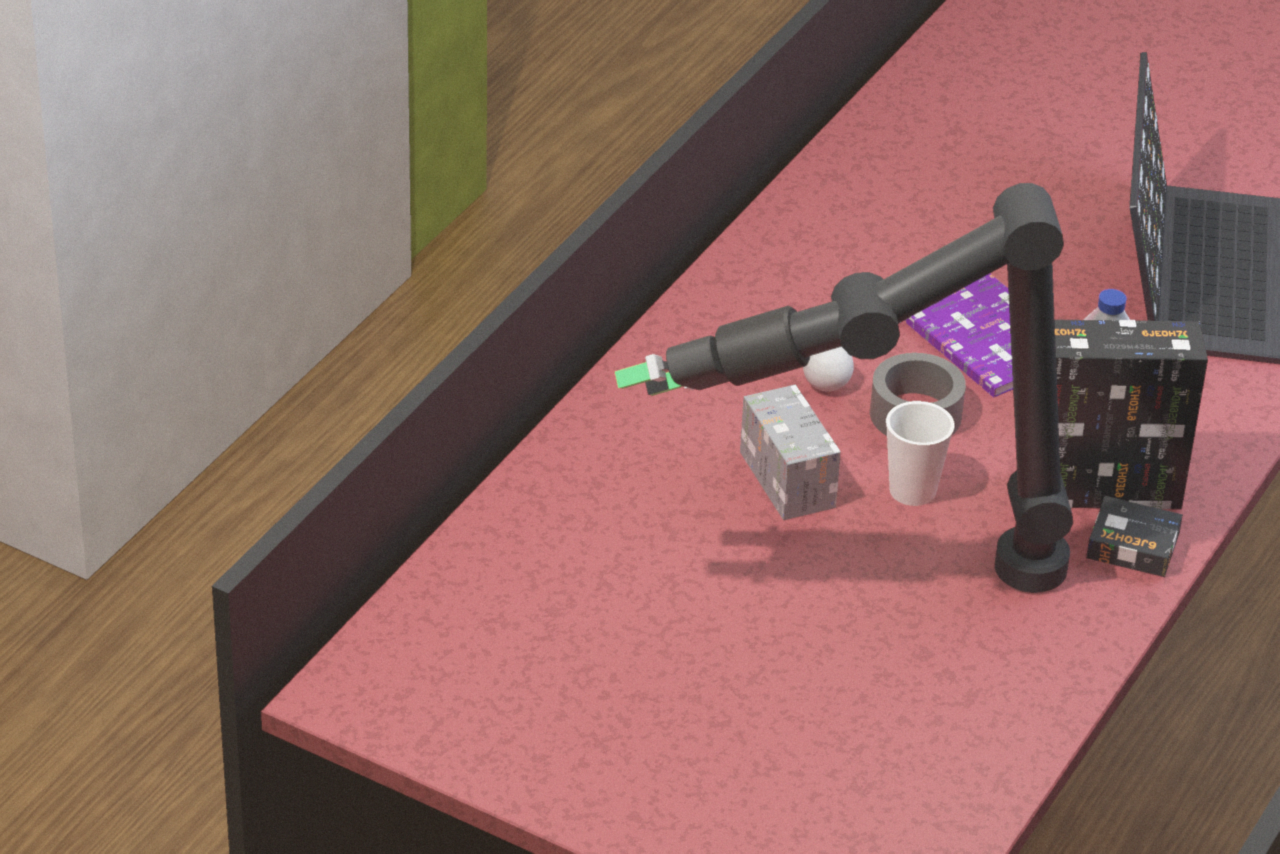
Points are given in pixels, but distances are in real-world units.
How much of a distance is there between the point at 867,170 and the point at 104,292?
1.111 m

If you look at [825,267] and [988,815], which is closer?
[988,815]

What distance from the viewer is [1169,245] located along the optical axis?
407.9 centimetres

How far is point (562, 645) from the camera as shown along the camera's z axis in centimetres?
353.4

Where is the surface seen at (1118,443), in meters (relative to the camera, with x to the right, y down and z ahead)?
(0.511, 0.018, 3.667)

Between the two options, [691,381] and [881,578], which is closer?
[691,381]

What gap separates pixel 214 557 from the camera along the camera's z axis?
16.187 feet

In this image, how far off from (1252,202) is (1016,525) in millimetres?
752

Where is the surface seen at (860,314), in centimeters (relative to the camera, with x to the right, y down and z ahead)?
(21.2, -10.8, 330.1)

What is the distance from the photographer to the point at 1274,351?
12.890 ft

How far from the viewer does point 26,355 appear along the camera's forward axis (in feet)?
15.311

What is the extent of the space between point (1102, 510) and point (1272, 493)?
150.3cm

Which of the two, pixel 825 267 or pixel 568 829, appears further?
pixel 825 267

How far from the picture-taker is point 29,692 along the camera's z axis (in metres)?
4.711

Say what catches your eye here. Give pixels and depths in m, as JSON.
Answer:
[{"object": "box", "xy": [1134, 536], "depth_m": 3.650}]

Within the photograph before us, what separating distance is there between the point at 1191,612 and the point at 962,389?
1229mm

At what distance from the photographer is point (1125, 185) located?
13.750ft

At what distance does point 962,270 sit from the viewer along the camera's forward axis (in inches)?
130.92
